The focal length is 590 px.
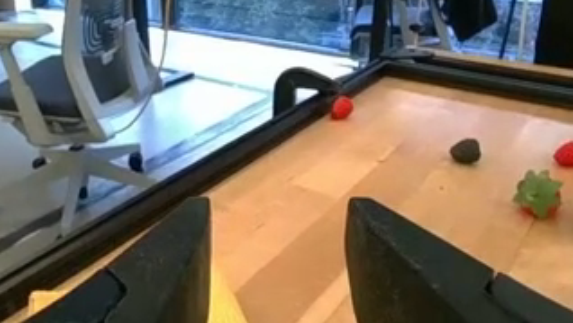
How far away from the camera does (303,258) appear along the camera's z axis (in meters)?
0.433

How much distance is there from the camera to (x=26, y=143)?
2581 mm

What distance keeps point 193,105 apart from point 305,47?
1071 millimetres

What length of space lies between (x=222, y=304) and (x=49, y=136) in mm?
1525

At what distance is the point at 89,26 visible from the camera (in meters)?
1.691

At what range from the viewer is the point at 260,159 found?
0.579 metres

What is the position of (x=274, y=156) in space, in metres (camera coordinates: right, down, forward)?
(-0.014, -0.006, 0.585)

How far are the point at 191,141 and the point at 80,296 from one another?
2.669 meters

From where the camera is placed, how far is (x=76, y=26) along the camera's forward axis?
1.605 meters

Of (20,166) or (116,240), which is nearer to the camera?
(116,240)

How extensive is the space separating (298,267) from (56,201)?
1937mm

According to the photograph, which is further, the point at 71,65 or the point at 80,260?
the point at 71,65

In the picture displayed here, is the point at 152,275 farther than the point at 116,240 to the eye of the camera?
No

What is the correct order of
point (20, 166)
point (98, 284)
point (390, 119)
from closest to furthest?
point (98, 284), point (390, 119), point (20, 166)

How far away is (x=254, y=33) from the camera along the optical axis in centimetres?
396.3

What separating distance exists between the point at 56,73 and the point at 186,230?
1956 mm

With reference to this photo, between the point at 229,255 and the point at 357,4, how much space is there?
10.951 ft

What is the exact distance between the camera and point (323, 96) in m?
0.709

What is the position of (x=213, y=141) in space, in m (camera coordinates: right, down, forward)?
(-0.349, -0.095, 2.706)

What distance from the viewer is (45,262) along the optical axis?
390 mm

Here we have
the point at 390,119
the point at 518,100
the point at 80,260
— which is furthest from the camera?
the point at 518,100

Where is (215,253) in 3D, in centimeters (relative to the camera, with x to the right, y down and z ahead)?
(-5.4, 6.8, 43.4)

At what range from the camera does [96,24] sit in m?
1.729
